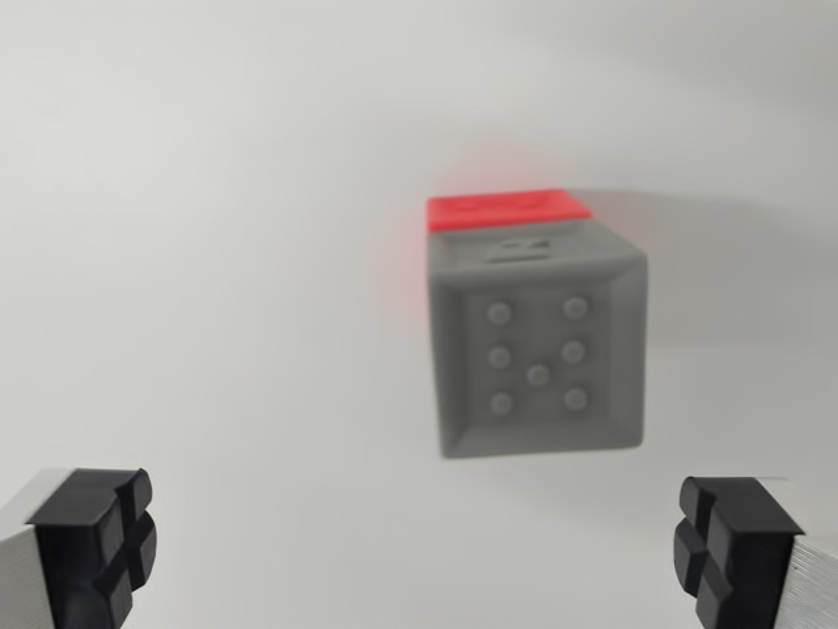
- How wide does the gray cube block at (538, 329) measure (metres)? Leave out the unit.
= 0.055
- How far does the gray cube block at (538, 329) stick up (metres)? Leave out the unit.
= 0.105
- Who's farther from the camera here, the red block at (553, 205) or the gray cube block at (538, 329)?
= red block
